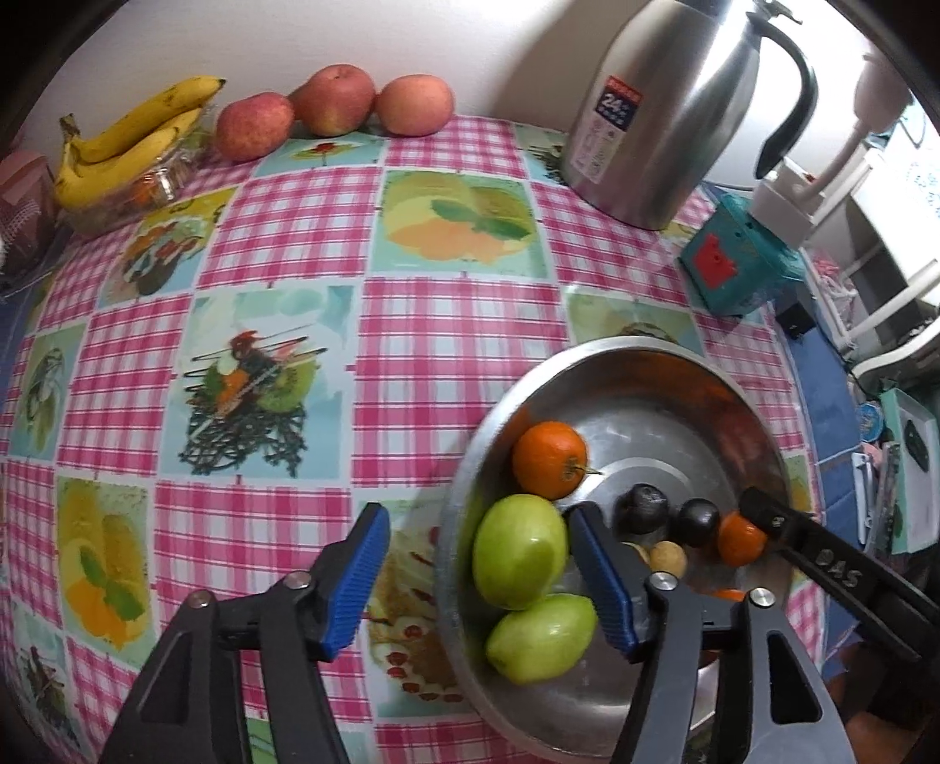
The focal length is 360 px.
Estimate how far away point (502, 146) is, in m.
0.277
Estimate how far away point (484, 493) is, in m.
0.152
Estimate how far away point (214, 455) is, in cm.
15.2
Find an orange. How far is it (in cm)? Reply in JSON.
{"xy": [550, 455], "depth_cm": 15.0}
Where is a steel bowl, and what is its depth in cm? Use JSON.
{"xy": [657, 417], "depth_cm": 20.0}
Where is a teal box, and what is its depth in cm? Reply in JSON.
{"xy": [739, 266], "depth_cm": 20.2}
